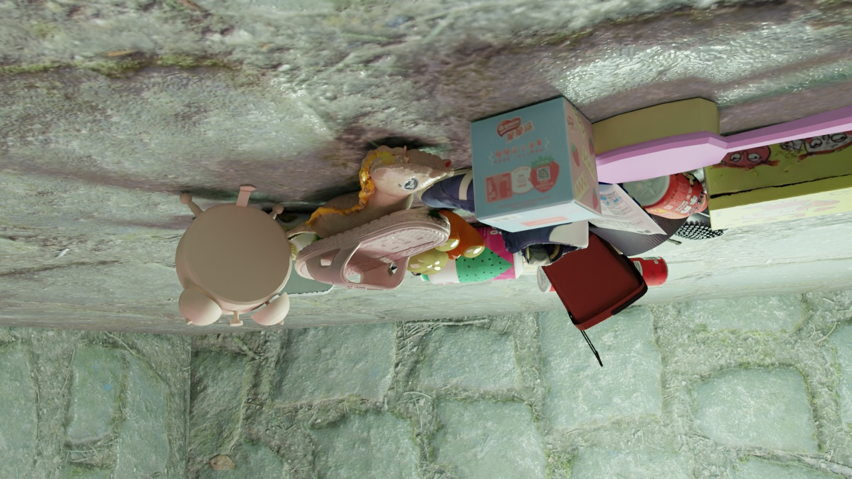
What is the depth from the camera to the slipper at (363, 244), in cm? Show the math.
Edge pixels: (299, 275), (448, 222)
Actual size across the view ~ 19.0 cm
Apparent size = sqrt((448 - 299)**2 + (275 - 222)**2) = 158 px
Focal length ~ 610 px
Depth = focal length * actual size / apparent size = 610 * 19.0 / 158 = 73.4 cm
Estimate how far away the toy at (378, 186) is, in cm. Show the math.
Edge pixels: (288, 236), (451, 162)
Actual size across the view ~ 20.7 cm
Apparent size = sqrt((451 - 288)**2 + (236 - 162)**2) = 179 px
Depth = focal length * actual size / apparent size = 610 * 20.7 / 179 = 70.5 cm
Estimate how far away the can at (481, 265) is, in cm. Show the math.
Edge pixels: (420, 275), (523, 266)
Actual size across the view ~ 16.8 cm
Apparent size = sqrt((523 - 420)**2 + (275 - 266)**2) = 103 px
Depth = focal length * actual size / apparent size = 610 * 16.8 / 103 = 99.5 cm
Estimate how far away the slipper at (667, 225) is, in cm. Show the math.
Edge pixels: (619, 184), (711, 237)
Actual size across the view ~ 14.2 cm
Apparent size = sqrt((711 - 619)**2 + (237 - 184)**2) = 106 px
Depth = focal length * actual size / apparent size = 610 * 14.2 / 106 = 81.7 cm
